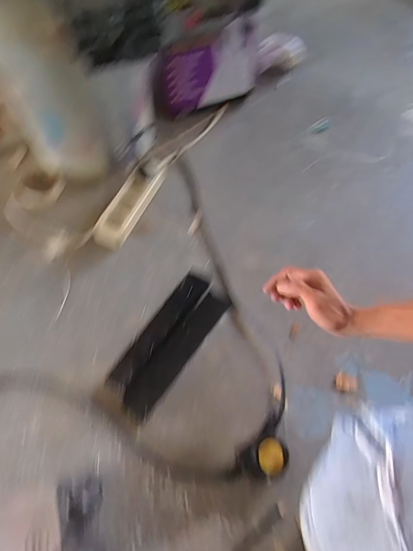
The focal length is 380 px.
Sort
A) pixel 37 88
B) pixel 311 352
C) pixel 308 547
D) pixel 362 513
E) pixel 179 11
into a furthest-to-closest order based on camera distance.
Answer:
1. pixel 179 11
2. pixel 37 88
3. pixel 311 352
4. pixel 308 547
5. pixel 362 513

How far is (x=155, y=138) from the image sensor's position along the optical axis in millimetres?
887

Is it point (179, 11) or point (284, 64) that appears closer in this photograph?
point (179, 11)

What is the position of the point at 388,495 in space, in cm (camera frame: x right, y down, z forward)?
(8.9, 10.8, 18.5)

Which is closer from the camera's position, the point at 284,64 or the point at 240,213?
the point at 240,213

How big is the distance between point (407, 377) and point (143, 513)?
0.450 metres

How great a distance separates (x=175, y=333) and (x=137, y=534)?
0.288 metres

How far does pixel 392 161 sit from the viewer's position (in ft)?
2.771

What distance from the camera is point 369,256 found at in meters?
0.773

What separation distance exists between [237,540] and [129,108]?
2.585ft

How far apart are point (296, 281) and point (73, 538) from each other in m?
0.434

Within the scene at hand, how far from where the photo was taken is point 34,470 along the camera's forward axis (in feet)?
1.813

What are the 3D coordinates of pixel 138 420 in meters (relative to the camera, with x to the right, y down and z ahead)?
(-0.104, 0.222, 0.580)

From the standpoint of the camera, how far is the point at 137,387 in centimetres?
60.0

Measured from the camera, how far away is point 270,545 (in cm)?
49.0

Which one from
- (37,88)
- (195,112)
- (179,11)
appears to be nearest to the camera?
(37,88)

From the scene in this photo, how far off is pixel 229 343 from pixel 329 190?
417 mm

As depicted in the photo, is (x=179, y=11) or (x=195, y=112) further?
(x=195, y=112)

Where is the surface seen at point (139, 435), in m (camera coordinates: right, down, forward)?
(-0.100, 0.240, 0.570)

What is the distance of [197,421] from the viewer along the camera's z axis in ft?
1.885

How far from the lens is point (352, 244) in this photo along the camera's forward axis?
786 mm

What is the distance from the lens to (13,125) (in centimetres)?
84.1

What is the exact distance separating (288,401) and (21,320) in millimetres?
475
